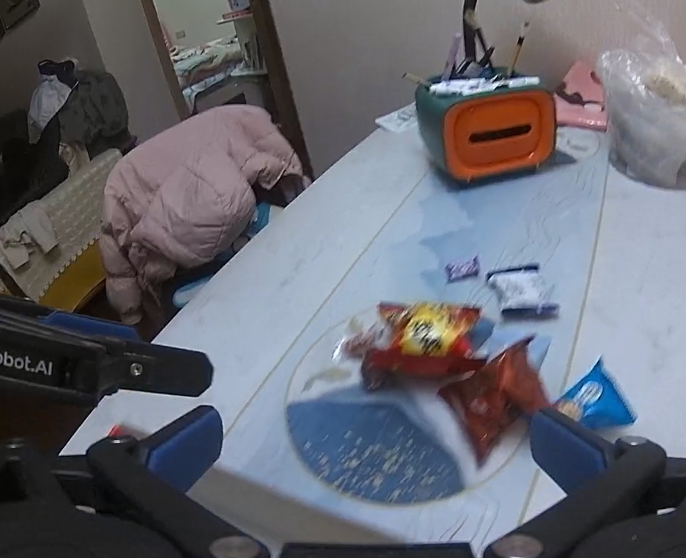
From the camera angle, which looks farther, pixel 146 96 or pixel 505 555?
pixel 146 96

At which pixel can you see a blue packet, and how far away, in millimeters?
(596, 395), 352 millimeters

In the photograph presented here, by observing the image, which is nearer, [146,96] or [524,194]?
[524,194]

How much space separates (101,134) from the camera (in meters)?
1.85

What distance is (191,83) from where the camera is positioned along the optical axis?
338.1 centimetres

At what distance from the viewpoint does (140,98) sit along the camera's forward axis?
6.594ft

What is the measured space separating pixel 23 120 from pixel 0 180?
0.59 metres

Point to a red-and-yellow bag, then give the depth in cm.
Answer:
(426, 341), 42.2 cm

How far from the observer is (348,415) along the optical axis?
1.472 feet

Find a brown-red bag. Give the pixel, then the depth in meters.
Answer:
(490, 401), 0.366 meters

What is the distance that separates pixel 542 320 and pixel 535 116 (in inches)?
13.40

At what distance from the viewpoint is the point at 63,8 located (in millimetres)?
1663

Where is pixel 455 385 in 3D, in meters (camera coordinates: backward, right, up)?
(-0.425, 0.103, -0.098)

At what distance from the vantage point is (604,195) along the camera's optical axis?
2.074ft

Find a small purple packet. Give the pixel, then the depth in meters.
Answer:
(463, 268), 0.563 meters

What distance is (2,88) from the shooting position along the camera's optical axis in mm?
2320

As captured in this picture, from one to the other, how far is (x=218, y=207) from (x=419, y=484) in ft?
2.83

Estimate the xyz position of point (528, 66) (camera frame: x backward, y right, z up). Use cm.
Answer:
(-99.5, 42.9, 51.0)

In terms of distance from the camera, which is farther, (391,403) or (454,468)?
(391,403)

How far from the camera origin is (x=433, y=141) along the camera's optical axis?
69.9 cm

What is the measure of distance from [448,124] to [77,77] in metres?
1.89
